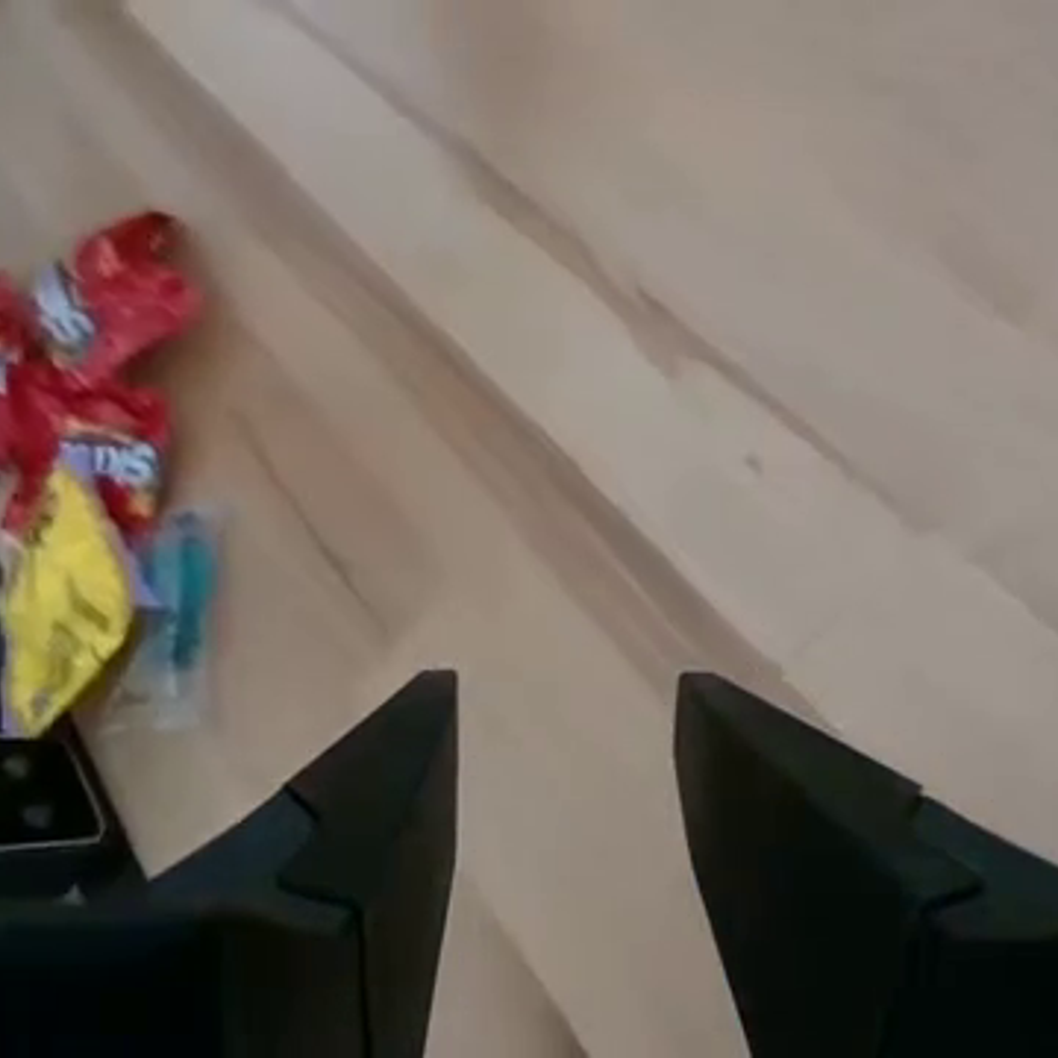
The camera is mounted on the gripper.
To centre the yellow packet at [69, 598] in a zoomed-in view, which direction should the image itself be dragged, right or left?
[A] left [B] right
B
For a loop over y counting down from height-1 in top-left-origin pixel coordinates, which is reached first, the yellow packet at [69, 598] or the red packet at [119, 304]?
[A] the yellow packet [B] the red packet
A
